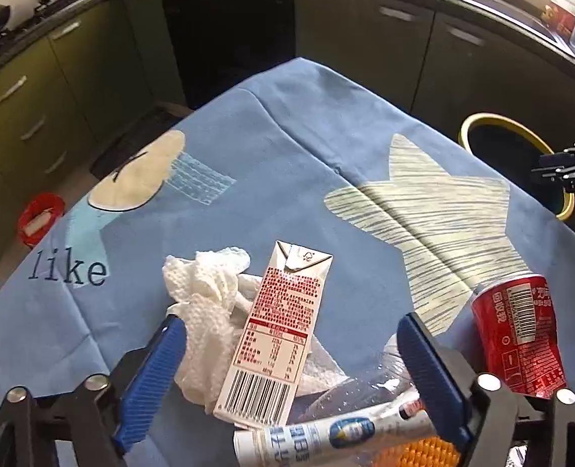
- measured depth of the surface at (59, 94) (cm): 96
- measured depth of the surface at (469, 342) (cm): 21
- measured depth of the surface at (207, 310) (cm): 19
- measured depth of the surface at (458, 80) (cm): 68
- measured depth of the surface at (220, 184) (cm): 29
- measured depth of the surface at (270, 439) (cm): 11
